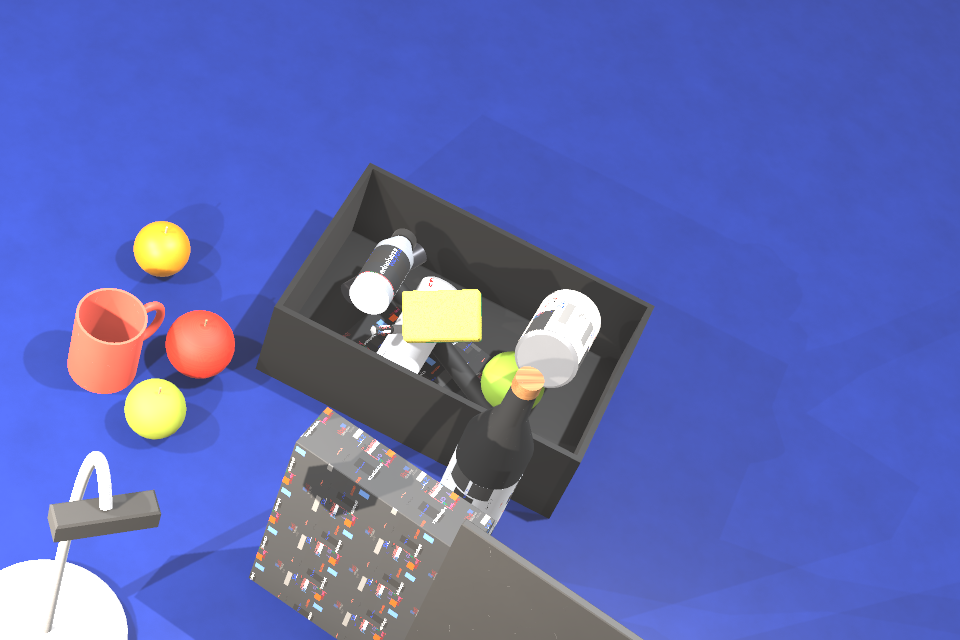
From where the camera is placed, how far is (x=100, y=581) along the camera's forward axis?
2023 millimetres

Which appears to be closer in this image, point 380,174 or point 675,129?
point 380,174

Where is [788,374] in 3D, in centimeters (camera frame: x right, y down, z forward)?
(39.0, 6.9, 247.1)

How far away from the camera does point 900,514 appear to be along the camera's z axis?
2.382 metres

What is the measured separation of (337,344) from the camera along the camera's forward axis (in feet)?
7.119

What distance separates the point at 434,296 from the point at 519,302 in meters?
0.208

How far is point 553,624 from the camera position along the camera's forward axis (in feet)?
5.571

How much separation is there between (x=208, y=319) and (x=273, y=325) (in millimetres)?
74

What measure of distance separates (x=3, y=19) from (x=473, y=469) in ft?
2.999

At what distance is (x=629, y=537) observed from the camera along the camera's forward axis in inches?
88.78

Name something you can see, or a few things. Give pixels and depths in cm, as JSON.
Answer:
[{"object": "battery", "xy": [387, 329], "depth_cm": 222.0}, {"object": "bottle", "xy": [383, 272], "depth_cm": 223.1}]

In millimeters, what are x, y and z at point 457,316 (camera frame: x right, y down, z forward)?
(-25, -4, 2205)

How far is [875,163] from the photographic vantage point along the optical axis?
275.3 cm

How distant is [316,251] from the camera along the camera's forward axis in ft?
7.317

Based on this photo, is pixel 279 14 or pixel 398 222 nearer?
pixel 398 222

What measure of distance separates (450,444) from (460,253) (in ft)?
0.892

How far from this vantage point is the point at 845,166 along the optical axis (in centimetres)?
273.3

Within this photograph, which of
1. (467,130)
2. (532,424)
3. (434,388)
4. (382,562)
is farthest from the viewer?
(467,130)
